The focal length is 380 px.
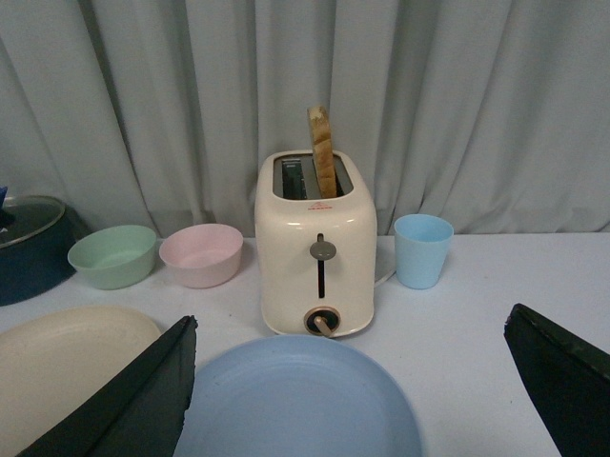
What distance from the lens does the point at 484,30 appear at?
0.451 meters

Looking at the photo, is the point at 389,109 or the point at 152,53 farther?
the point at 389,109

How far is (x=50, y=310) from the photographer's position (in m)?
0.507

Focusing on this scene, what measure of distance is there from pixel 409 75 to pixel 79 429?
529 millimetres

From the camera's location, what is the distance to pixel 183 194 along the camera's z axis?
589mm

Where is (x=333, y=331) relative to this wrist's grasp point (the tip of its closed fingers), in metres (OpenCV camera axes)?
(0.023, 0.086, 0.316)

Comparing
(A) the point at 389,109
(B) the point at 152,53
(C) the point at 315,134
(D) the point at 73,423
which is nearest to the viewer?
(D) the point at 73,423

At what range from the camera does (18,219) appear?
0.535m

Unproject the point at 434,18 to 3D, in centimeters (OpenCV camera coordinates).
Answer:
(15.7, -26.2, 45.9)

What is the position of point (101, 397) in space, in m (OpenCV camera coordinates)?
(-0.040, 0.032, 0.074)

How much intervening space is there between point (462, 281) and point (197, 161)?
422 mm

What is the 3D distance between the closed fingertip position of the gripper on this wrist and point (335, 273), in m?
0.289

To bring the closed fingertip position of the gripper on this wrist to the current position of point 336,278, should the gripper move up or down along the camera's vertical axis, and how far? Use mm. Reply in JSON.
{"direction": "down", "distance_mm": 24}

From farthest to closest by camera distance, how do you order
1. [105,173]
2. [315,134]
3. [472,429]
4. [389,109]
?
[105,173], [389,109], [315,134], [472,429]

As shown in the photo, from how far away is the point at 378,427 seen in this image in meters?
0.341

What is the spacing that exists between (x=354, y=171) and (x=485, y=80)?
0.210 m

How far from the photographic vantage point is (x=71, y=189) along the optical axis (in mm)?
573

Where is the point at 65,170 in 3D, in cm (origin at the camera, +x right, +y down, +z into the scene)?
(-35.2, -9.1, 55.1)

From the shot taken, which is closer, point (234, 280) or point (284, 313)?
point (284, 313)

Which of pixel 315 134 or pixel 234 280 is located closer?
pixel 315 134

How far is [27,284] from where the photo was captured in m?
0.516

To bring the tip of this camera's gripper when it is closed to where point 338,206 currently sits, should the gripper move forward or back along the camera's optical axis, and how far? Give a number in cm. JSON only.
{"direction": "forward", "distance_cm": 28.4}

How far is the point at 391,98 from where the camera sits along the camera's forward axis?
51.4 cm

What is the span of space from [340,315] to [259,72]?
31.3 cm

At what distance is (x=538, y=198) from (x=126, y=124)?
0.636 metres

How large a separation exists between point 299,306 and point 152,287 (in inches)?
9.94

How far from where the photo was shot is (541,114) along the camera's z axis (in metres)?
0.518
